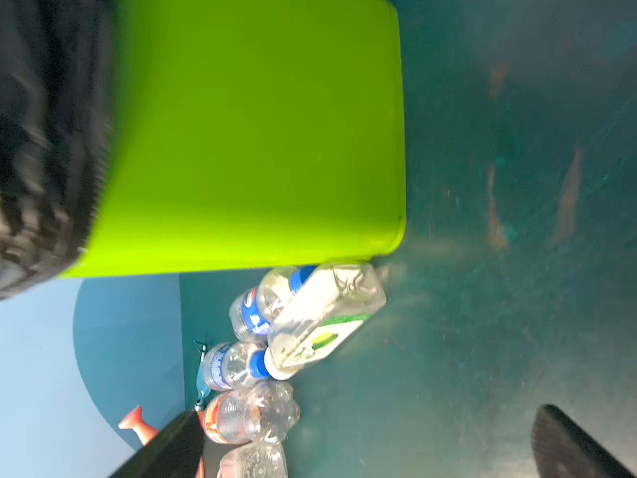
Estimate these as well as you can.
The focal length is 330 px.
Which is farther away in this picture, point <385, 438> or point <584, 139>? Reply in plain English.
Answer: Measured from the camera, the farther of point <385, 438> and point <584, 139> is point <385, 438>.
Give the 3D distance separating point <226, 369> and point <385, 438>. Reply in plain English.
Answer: The distance from point <226, 369> to point <385, 438> is 23.7 cm.
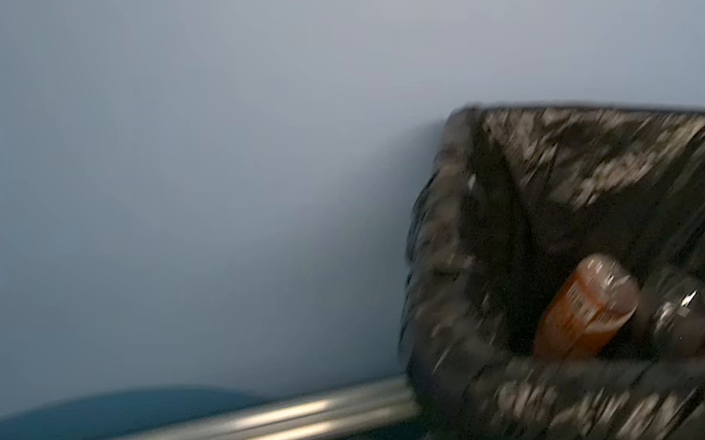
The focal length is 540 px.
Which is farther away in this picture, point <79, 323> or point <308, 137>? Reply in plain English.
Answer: Measured from the camera, the farther of point <79, 323> and point <308, 137> is point <79, 323>.
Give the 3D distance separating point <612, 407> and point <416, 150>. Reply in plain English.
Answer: The distance from point <612, 407> to point <416, 150> is 34.4 cm.
